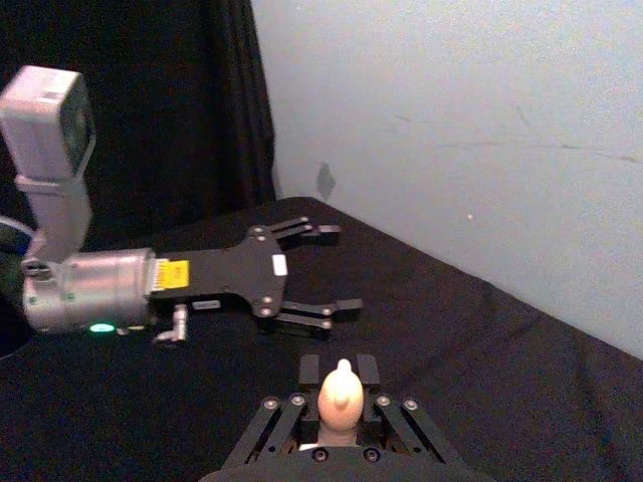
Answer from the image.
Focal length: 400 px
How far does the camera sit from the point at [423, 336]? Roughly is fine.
Depth: 16 inches.
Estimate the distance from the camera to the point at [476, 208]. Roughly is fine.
It's about 19 inches away.
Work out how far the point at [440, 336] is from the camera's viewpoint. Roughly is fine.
Somewhere near 16 inches.
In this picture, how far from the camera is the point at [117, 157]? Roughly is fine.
Somewhere near 31 inches.
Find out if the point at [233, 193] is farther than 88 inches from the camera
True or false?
False.
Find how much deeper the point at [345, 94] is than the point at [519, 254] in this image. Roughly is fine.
The gap is 7 inches.
